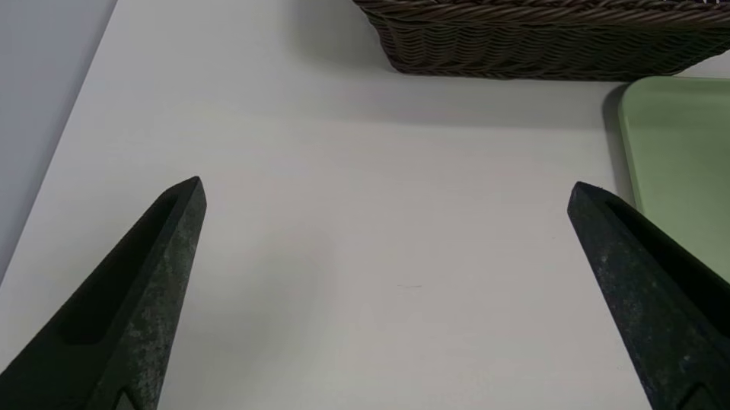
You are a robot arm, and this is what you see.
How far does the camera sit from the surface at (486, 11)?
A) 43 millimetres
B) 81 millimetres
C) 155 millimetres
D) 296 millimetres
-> D
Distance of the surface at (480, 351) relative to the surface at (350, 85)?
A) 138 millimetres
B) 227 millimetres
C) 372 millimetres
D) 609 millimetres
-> B
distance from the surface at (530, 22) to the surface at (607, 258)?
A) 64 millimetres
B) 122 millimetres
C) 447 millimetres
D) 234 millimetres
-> D
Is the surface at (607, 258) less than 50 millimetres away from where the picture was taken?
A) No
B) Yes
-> A
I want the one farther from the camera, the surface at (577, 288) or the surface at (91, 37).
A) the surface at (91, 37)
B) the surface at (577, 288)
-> A
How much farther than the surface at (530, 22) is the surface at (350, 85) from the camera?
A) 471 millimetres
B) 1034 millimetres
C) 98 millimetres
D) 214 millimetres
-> C
